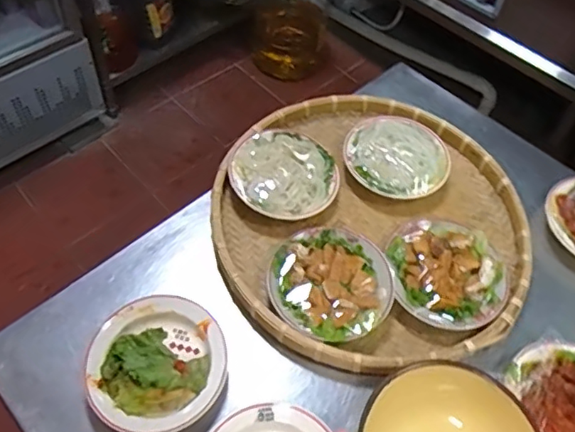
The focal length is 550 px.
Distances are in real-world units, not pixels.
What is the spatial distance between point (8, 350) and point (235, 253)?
0.882 feet

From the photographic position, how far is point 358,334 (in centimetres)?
62.3

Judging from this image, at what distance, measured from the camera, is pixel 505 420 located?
0.537 metres

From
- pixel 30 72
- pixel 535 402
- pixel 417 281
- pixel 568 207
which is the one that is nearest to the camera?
pixel 535 402

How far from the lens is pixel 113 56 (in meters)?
1.323

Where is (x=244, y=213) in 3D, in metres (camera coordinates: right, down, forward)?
(-0.057, -0.005, 0.729)

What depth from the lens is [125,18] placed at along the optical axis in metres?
1.289

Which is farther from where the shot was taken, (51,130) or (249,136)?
(51,130)

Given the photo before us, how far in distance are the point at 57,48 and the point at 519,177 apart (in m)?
0.941

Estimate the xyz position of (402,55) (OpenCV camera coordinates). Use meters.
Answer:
(0.377, -0.528, 1.768)

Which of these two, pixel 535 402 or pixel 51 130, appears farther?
pixel 51 130

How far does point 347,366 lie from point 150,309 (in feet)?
0.737

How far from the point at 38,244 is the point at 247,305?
83.0 cm

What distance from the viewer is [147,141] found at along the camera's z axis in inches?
57.60

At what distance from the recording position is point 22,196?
1262mm

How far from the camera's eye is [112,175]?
139.0cm

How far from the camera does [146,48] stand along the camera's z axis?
55.18 inches

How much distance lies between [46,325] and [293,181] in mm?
335

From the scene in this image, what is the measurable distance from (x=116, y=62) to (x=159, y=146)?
0.246m

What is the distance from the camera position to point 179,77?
5.061 ft

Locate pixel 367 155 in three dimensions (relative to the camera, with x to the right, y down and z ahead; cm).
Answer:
(11.0, -8.4, 75.1)

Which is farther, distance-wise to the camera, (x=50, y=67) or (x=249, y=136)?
(x=50, y=67)

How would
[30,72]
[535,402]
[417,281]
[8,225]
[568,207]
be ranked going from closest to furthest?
[535,402] < [417,281] < [568,207] < [30,72] < [8,225]
